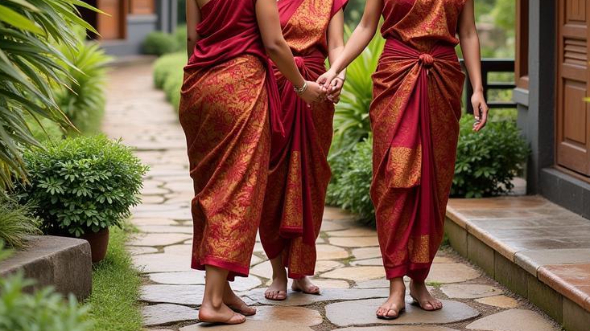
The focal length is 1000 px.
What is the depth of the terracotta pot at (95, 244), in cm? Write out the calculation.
Edges: (96, 231), (96, 263)
True size ≈ 16.3 cm
Size in pixels = 263 - 231 = 32 px
Depth = focal length * true size / size in pixels = 1000 * 16.3 / 32 = 509.4 cm
